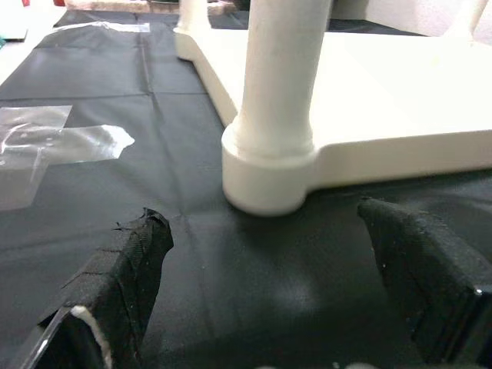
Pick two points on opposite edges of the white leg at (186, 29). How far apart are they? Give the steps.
Actual size ≈ 5.0 cm
Edge pixels: (174, 29), (209, 29)
Size in the image = 209 - 174 = 35 px
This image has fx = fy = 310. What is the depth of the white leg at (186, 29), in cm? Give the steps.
Depth = focal length * actual size / size in the image = 310 * 5.0 / 35 = 44.3 cm
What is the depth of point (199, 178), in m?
0.224
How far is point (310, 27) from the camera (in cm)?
12.7
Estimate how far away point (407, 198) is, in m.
0.207
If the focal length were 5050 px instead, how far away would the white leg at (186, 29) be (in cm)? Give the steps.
Depth = focal length * actual size / size in the image = 5050 * 5.0 / 35 = 721.4 cm
